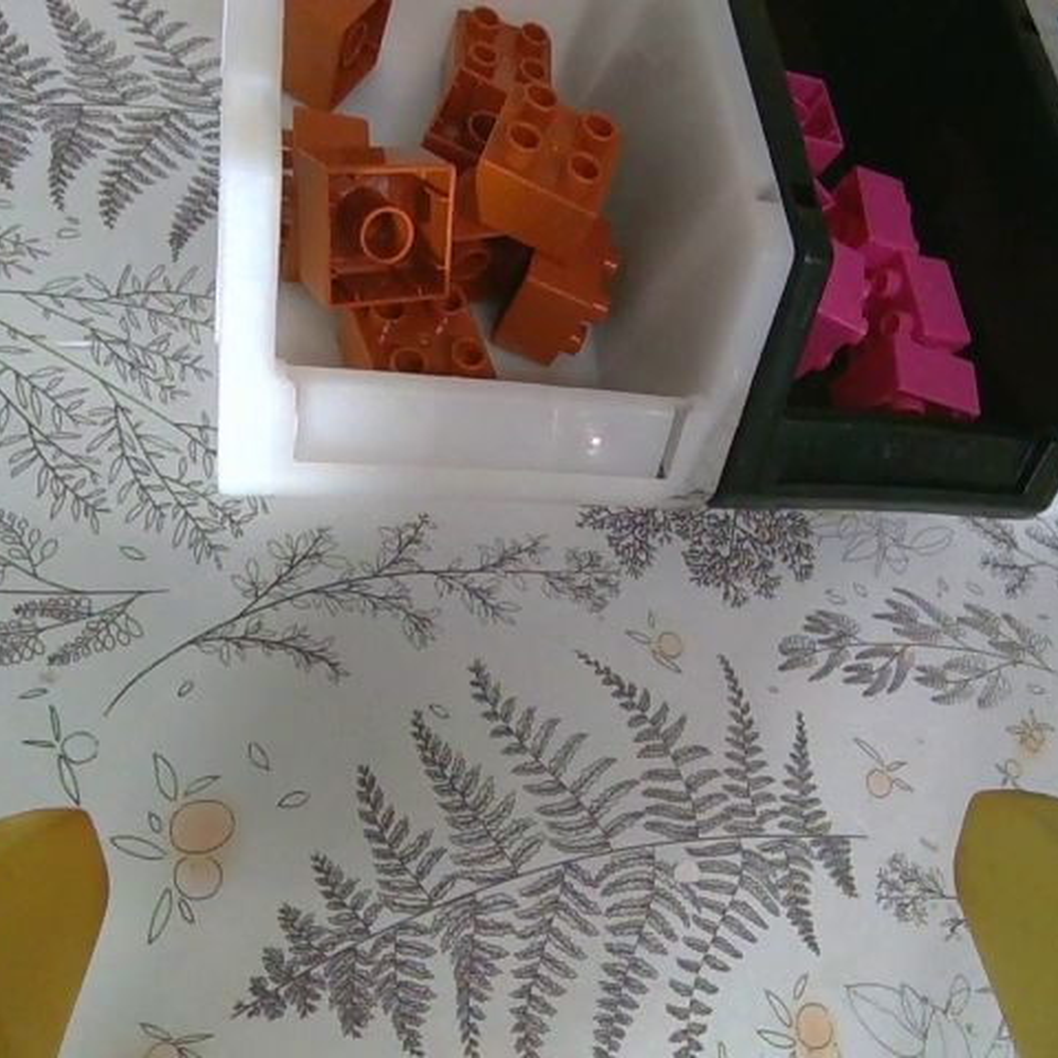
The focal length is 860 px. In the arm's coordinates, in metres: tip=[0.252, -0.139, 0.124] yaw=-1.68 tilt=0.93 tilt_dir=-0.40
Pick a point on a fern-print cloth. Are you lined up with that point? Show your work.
Fern-print cloth: at (444, 781)
Going straight down, the gripper lands at: (348, 881)
Error right in the picture ~ 0.021 m
Error up in the picture ~ 0.021 m
Picture right, in the arm's axes = (cos(yaw), sin(yaw)) = (cos(-1.68), sin(-1.68)) = (-0.109, -0.994)
Picture up, in the arm's axes = (-sin(yaw), cos(yaw)) = (0.994, -0.109)
Move = error right * picture right + error up * picture up = 0.021 * (-0.109, -0.994) + 0.021 * (0.994, -0.109) = (0.019, -0.023) m
Target = tip + move = (0.252, -0.139) + (0.019, -0.023) = (0.271, -0.162) m
Distance to move = sqrt(0.019**2 + (-0.023)**2) = 0.030 m
Lined up (within 0.02 m)? 0.030 >= 0.02, so no
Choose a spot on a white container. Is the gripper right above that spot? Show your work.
White container: at (629, 419)
Going straight down, the gripper lands at: (348, 881)
Error right in the picture ~ 0.051 m
Error up in the picture ~ 0.099 m
Picture right, in the arm's axes = (cos(yaw), sin(yaw)) = (cos(-1.68), sin(-1.68)) = (-0.109, -0.994)
Picture up, in the arm's axes = (-sin(yaw), cos(yaw)) = (0.994, -0.109)
Move = error right * picture right + error up * picture up = 0.051 * (-0.109, -0.994) + 0.099 * (0.994, -0.109) = (0.093, -0.061) m
Target = tip + move = (0.252, -0.139) + (0.093, -0.061) = (0.345, -0.200) m
Distance to move = sqrt(0.093**2 + (-0.061)**2) = 0.111 m
Lined up (within 0.02 m)? 0.111 >= 0.02, so no
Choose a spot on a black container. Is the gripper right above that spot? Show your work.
Black container: at (942, 87)
Going straight down, the gripper lands at: (348, 881)
Error right in the picture ~ 0.176 m
Error up in the picture ~ 0.251 m
Picture right, in the arm's axes = (cos(yaw), sin(yaw)) = (cos(-1.68), sin(-1.68)) = (-0.109, -0.994)
Picture up, in the arm's axes = (-sin(yaw), cos(yaw)) = (0.994, -0.109)
Move = error right * picture right + error up * picture up = 0.176 * (-0.109, -0.994) + 0.251 * (0.994, -0.109) = (0.230, -0.202) m
Target = tip + move = (0.252, -0.139) + (0.230, -0.202) = (0.482, -0.341) m
Distance to move = sqrt(0.230**2 + (-0.202)**2) = 0.306 m
Lined up (within 0.02 m)? 0.306 >= 0.02, so no
